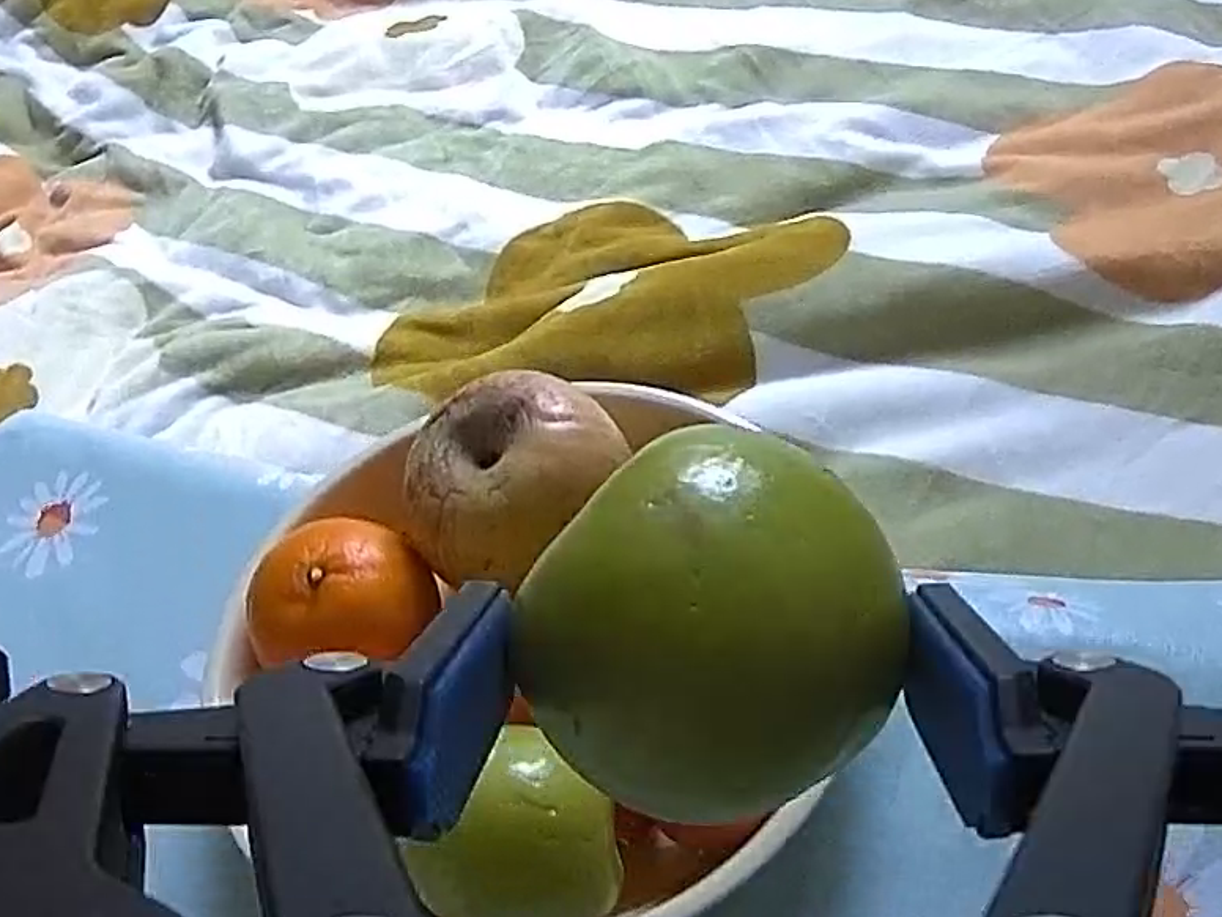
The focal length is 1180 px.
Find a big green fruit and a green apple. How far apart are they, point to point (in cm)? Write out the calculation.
Big green fruit: at (706, 643), depth: about 11.9 cm
Green apple: at (531, 843), depth: about 24.4 cm
Difference across the image: about 9.0 cm
Depth difference = 24.4 - 11.9 = 12.5 cm
Total distance = sqrt(difference across the image^2 + depth difference^2) = sqrt(9.0^2 + 12.5^2) = 15.4 cm
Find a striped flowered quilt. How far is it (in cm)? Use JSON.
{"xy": [1136, 216], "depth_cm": 72.0}
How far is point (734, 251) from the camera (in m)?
0.74
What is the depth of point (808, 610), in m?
0.12
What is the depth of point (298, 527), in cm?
36.8
